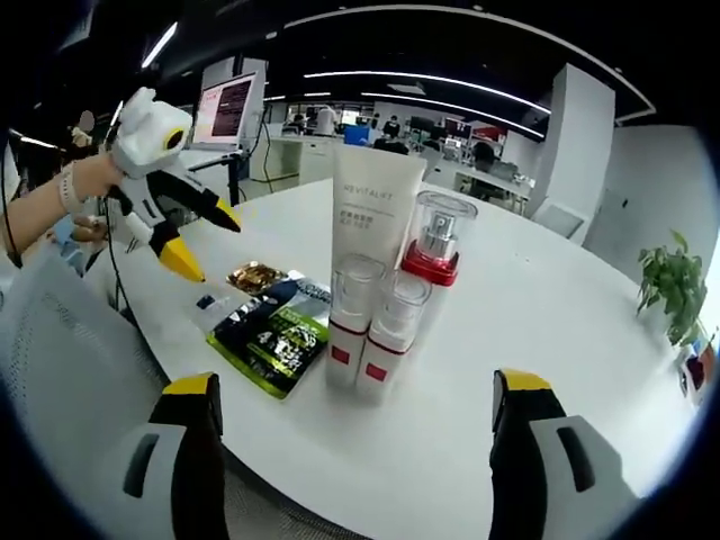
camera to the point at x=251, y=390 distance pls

17.9 cm

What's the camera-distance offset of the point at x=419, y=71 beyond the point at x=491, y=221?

262.2 cm

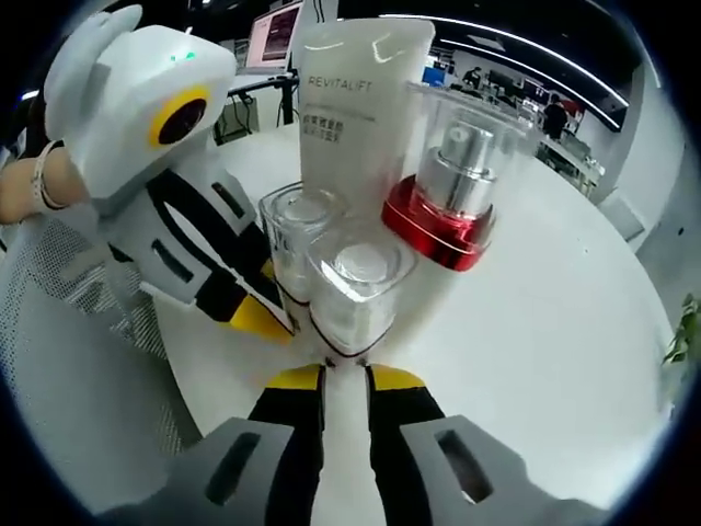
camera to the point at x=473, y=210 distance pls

6.0 cm

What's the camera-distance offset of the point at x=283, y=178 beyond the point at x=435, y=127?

26.5 cm

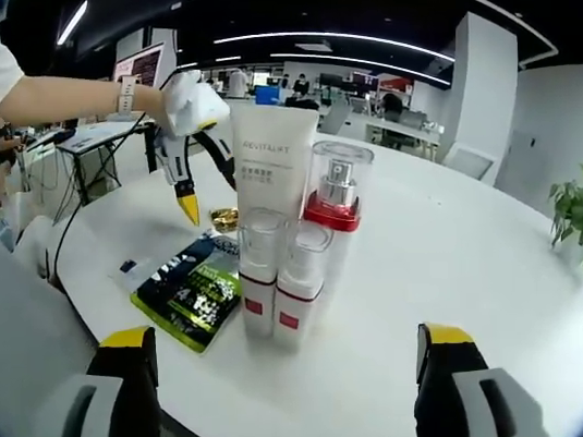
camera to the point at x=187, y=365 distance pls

15.6 cm

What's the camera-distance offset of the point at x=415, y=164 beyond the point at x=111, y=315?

67.0 cm

